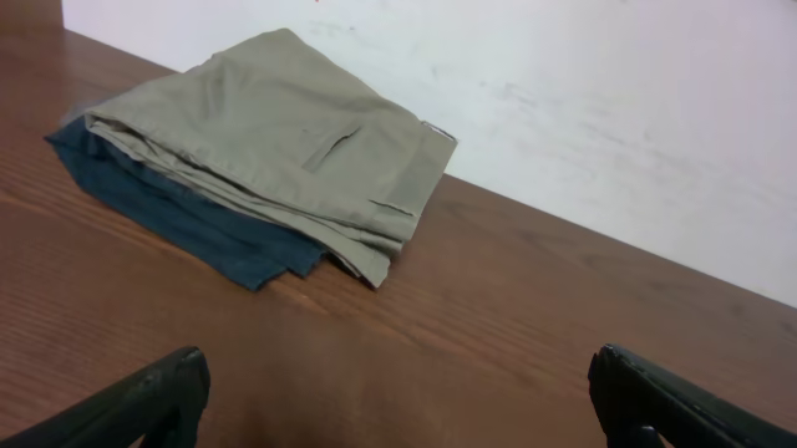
Along where the gripper points, the separation between its tips and the dark cloth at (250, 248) is 205 millimeters.
Relative to my fingers, the dark cloth is on my left.
